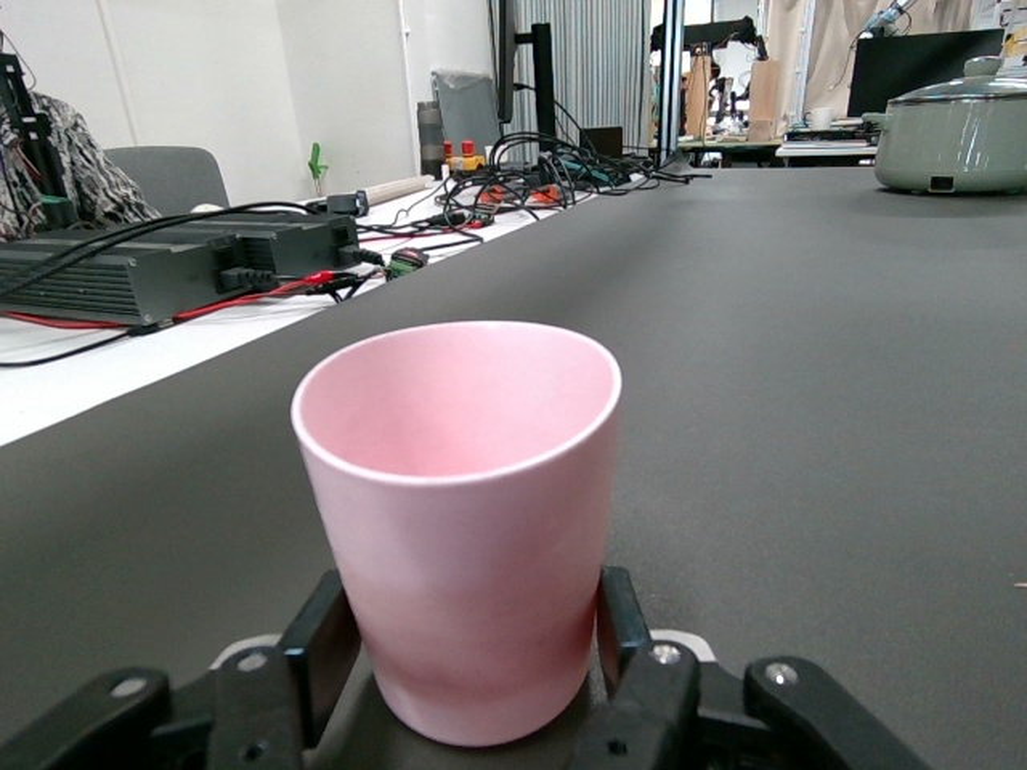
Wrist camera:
The span of the pink cup along its longest direction is 10 centimeters.
The true width of the pink cup is 6 centimeters.
From the viewpoint of this photo, the silver pot is 91 centimeters away.
The distance between the lens and the pink cup is 16 centimeters.
